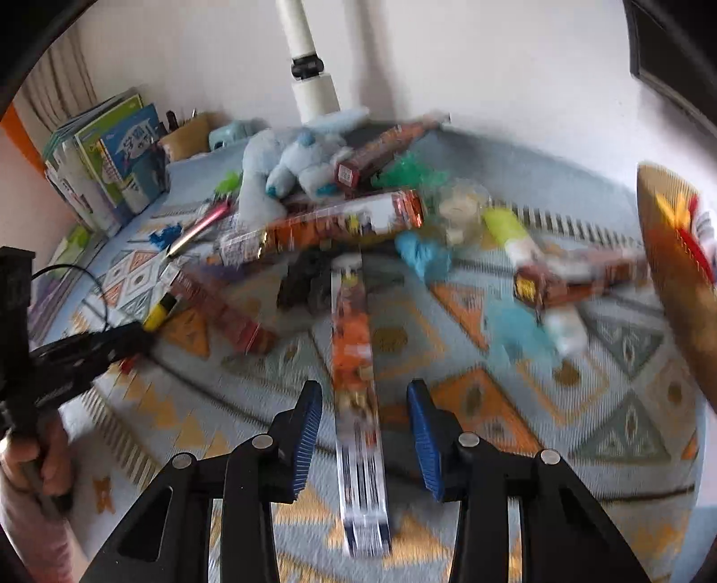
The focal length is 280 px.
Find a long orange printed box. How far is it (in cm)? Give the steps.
Pixel: (356, 380)
Edges: (335, 408), (377, 404)
Size in the image = √((377 - 335)² + (408 - 404)²) = 42 px
Physical size ≈ 1.8 cm
Distance = focal length × physical size / size in the image = 280 × 1.8 / 42 = 12.0 cm
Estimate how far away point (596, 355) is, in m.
0.115
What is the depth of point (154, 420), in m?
0.140
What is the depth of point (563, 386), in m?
0.112
